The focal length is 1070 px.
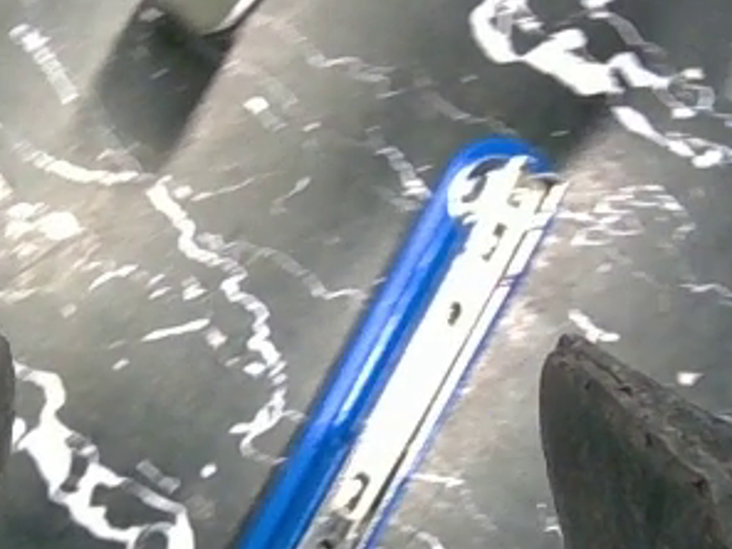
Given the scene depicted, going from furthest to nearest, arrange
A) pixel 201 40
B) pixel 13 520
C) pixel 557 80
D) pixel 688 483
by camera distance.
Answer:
pixel 557 80
pixel 201 40
pixel 13 520
pixel 688 483

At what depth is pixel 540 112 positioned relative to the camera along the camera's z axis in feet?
1.12

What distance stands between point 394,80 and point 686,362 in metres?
0.13

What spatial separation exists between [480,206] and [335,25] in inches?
2.81

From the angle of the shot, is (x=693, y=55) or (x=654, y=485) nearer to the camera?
(x=654, y=485)

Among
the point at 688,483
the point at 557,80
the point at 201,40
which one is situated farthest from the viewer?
the point at 557,80

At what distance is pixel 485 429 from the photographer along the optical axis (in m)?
0.33

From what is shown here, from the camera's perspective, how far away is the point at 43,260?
302mm

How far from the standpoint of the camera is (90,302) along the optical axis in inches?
11.97

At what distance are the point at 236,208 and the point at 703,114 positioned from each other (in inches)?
6.14

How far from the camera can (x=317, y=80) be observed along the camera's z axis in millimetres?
325

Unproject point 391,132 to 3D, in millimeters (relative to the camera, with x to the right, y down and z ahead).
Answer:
(7, -44, 329)

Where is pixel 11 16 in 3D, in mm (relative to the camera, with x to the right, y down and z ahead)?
(-105, -76, 305)

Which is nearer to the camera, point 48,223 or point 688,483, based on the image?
point 688,483

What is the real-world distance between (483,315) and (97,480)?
0.387 ft

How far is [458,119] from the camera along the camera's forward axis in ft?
1.09

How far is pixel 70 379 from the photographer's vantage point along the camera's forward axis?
0.30 m

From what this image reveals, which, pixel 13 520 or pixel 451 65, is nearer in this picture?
pixel 13 520

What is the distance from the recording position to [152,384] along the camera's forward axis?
12.05 inches

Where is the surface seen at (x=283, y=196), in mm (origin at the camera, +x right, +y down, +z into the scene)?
(-25, -24, 319)

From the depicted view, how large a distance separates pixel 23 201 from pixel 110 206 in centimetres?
2.5

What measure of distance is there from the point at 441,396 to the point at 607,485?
0.17 meters

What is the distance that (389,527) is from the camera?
0.32 meters
